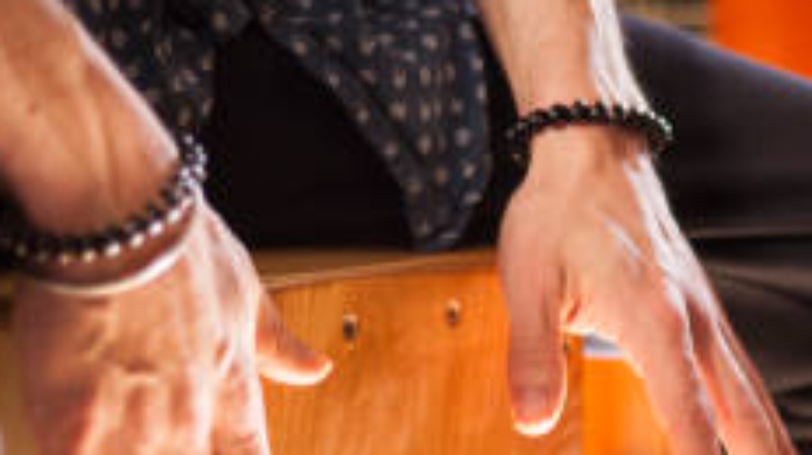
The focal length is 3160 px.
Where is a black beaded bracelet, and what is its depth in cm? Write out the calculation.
Pixel: (103, 239)
Opposite edges: (8, 257), (201, 190)
Apparent size = √((201 - 8)² + (257 - 190)²) = 204 px
True size ≈ 7.1 cm
Depth = focal length · true size / apparent size = 3160 · 7.1 / 204 = 110.0 cm
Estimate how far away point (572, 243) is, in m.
1.25
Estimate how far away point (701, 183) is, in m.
1.38
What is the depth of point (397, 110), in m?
1.28
